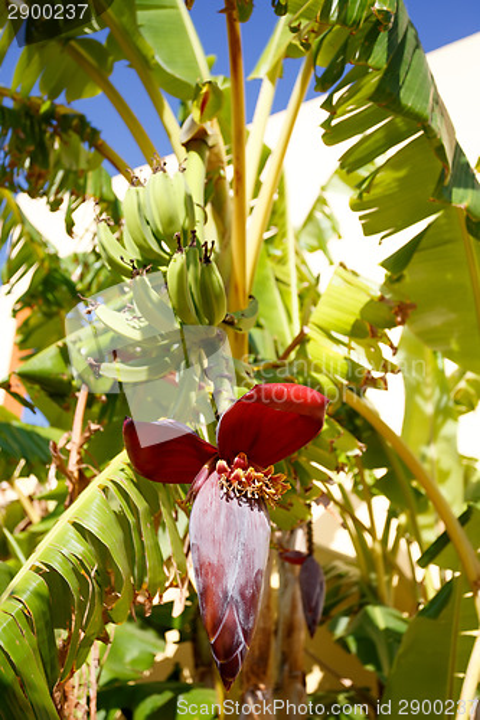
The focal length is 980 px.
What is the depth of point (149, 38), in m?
1.75
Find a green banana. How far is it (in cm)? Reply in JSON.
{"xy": [195, 274], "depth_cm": 126.0}
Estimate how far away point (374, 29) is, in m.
1.35
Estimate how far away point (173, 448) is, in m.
1.15
